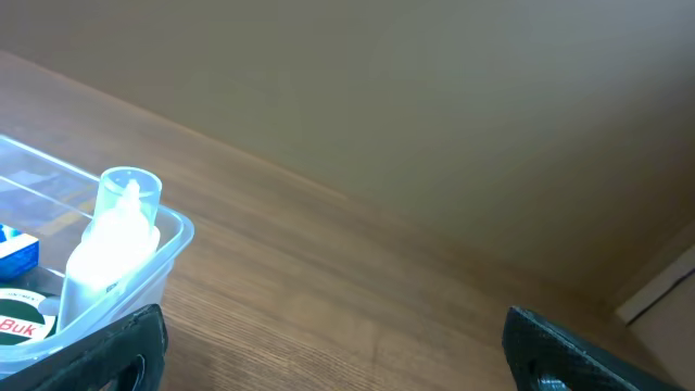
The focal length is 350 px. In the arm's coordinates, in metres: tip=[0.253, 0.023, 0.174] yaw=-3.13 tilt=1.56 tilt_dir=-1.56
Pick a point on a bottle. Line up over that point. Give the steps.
Bottle: pixel (109, 244)
Spot straight below the gripper: below the picture
Offset right in the picture ≈ -0.106 m
Offset up in the picture ≈ 0.088 m
Picture right, in the arm's axes = (cos(yaw), sin(yaw)) = (cos(-3.13), sin(-3.13)) = (-1.000, -0.012)
Picture up, in the arm's axes = (-sin(yaw), cos(yaw)) = (0.012, -1.000)
Move = offset right × picture right + offset up × picture up = -0.106 × (-1.000, -0.012) + 0.088 × (0.012, -1.000) = (0.107, -0.087) m
Goal = tip + move = (0.253, 0.023) + (0.107, -0.087) = (0.360, -0.064) m
Distance to move = √(0.107² + (-0.087)²) = 0.138 m
Lined up before the move (within 0.02 m)? 0.138 ≥ 0.02, so no
